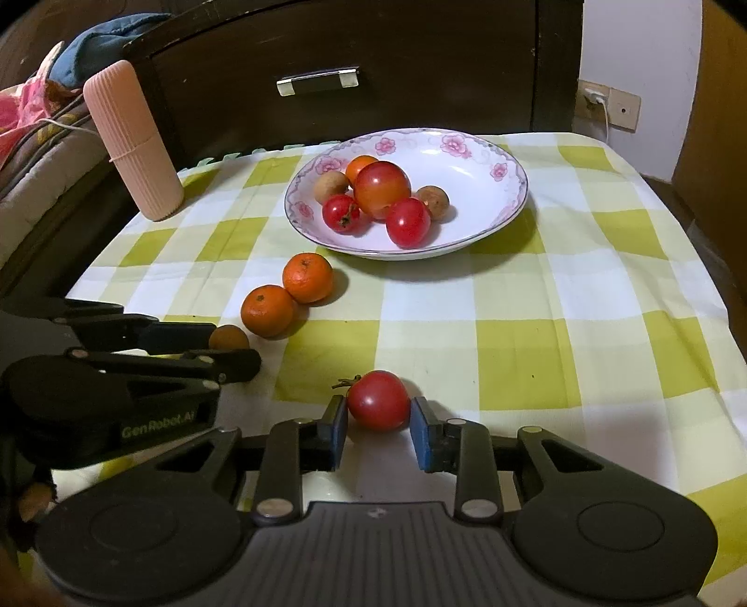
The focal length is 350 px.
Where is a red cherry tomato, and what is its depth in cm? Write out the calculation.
Position in the image: (378, 399)
Edge pixels: (365, 375), (393, 431)
Apparent size = sqrt((393 - 365)^2 + (431 - 375)^2) = 63 px
Actual size: about 2.7 cm
Distance = focal length * actual size / apparent size = 350 * 2.7 / 63 = 15.0 cm
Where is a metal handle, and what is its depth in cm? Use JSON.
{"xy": [318, 81], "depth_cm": 29.5}
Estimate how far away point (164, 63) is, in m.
0.285
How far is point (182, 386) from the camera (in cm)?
11.9
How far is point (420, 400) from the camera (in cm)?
13.3
